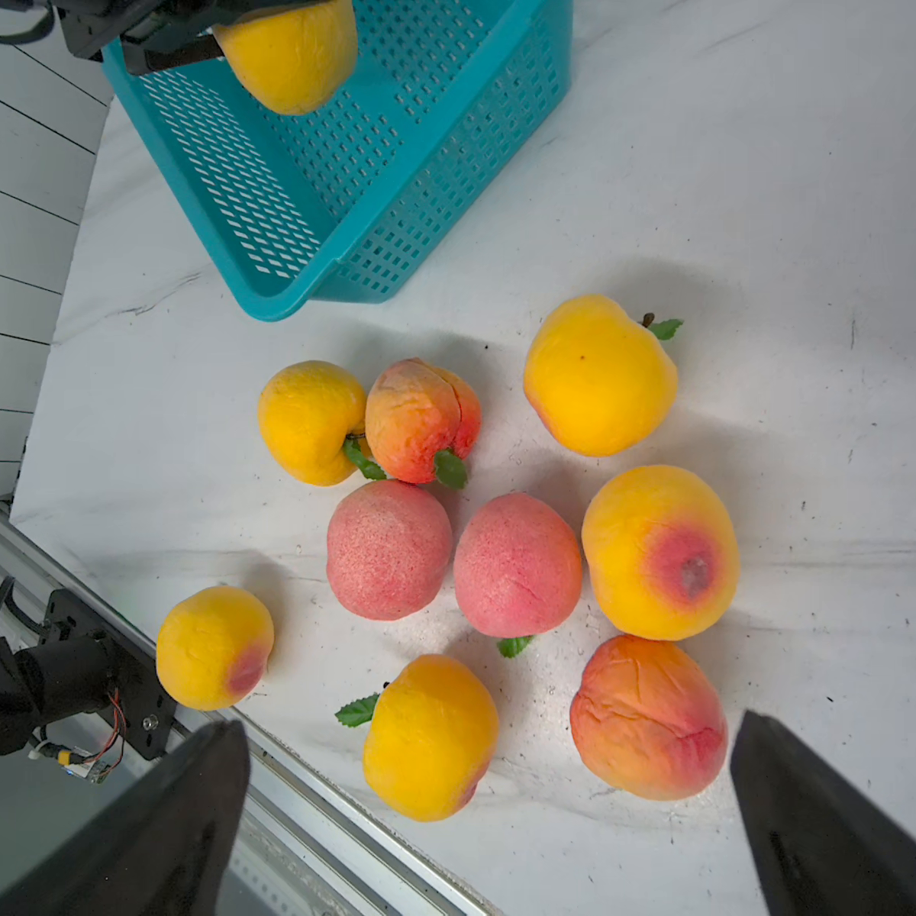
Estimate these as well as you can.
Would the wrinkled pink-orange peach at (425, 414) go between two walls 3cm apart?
no
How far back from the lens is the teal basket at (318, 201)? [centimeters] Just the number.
40.7
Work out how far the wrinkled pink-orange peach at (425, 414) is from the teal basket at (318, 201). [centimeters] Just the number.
22.5
